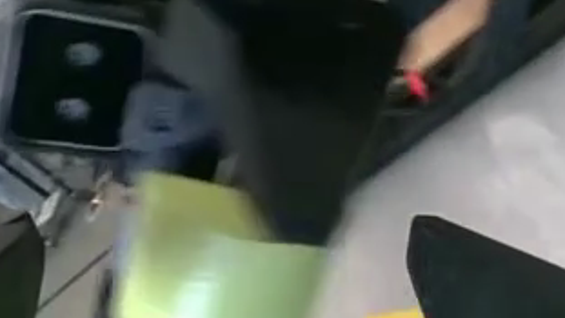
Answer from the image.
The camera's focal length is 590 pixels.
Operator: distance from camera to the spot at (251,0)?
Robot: I'd say 138 millimeters.
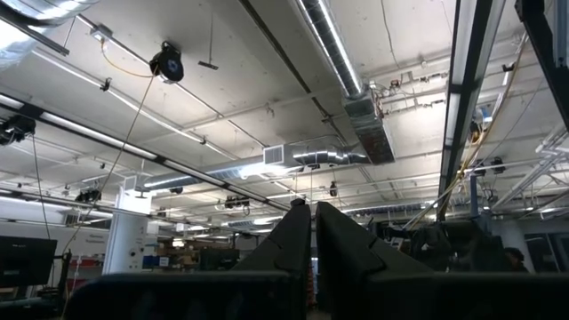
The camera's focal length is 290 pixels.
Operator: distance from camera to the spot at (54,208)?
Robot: I'd say 4706 millimeters.
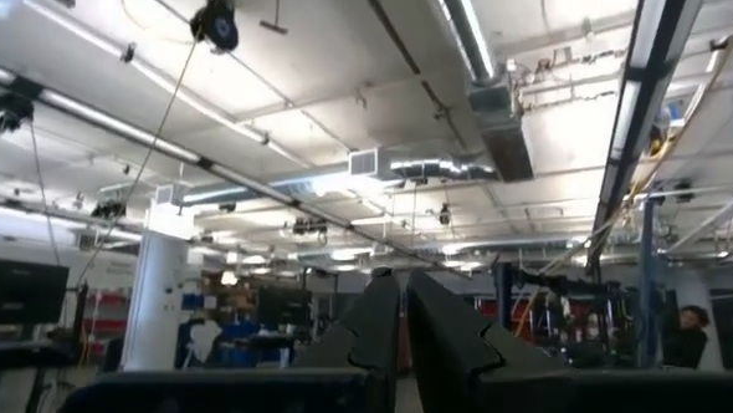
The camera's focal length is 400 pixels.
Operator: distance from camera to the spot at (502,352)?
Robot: I'd say 62 millimeters.
